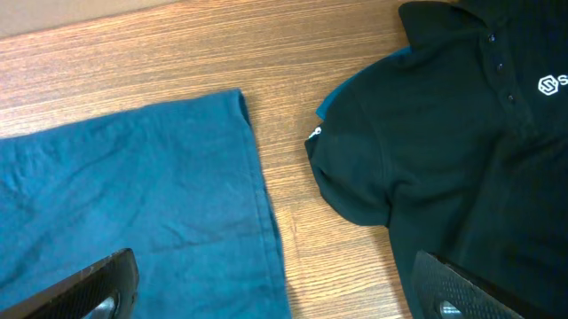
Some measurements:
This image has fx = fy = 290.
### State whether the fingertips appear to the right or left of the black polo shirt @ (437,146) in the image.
left

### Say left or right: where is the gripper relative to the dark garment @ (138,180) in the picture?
right

